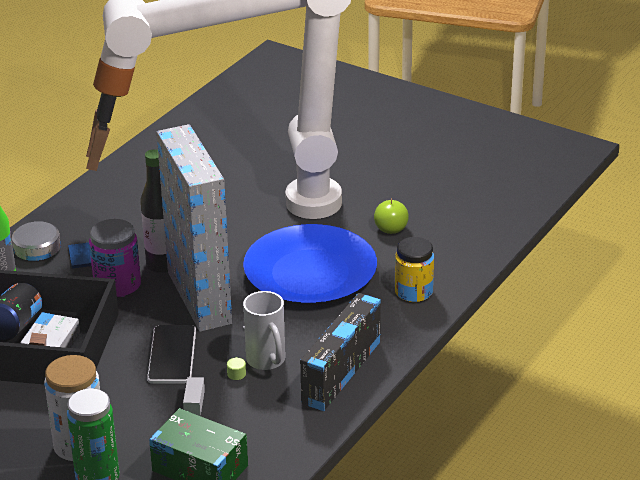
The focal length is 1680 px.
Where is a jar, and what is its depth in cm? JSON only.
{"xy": [92, 436], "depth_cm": 246.2}
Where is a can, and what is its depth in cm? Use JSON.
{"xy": [18, 309], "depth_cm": 276.3}
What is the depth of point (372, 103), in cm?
346.1
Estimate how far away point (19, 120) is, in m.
4.717
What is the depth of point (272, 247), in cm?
302.2
